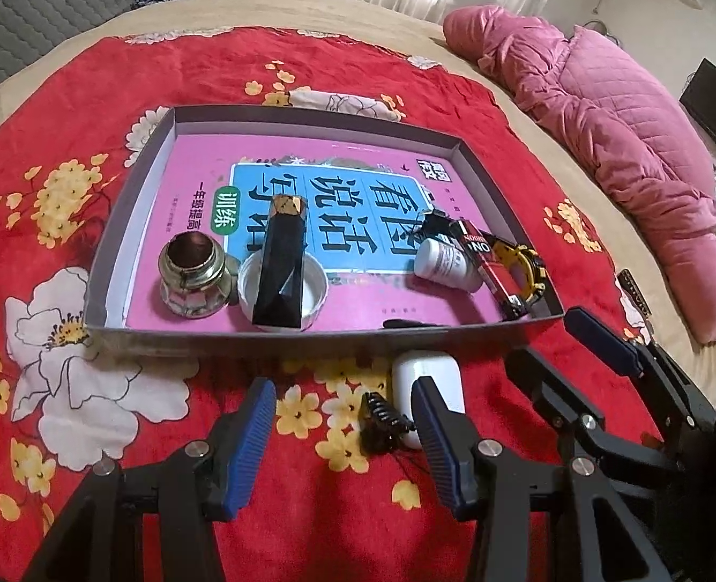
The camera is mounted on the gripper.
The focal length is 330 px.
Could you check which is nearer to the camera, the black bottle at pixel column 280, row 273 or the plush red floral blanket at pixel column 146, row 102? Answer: black bottle
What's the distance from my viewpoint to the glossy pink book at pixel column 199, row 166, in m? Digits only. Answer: 0.23
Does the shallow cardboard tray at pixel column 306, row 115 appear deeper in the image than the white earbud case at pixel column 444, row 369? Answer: yep
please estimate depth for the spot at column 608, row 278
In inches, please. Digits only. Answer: 13
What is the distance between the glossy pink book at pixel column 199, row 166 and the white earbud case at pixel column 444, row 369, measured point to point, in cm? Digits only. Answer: 24
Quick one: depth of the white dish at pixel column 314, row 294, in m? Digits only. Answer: 0.18
